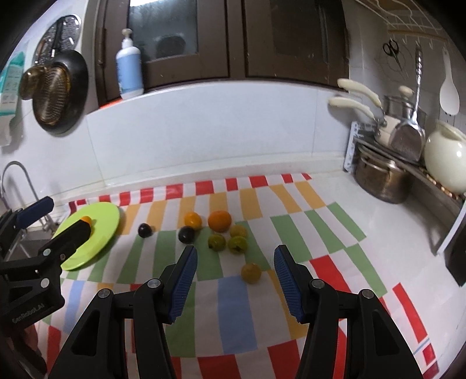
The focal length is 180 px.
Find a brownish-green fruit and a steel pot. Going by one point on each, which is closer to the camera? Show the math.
Brownish-green fruit: at (236, 244), depth: about 26.1 cm
Steel pot: at (377, 174), depth: about 34.9 cm
Depths: 26.1 < 34.9
Closer: brownish-green fruit
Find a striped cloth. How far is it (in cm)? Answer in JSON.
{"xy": [235, 329], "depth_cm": 17.2}
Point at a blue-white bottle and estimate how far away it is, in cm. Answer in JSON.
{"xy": [133, 88], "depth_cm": 29.8}
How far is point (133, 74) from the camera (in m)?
0.277
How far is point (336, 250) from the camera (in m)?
0.259
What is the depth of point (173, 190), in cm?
42.0
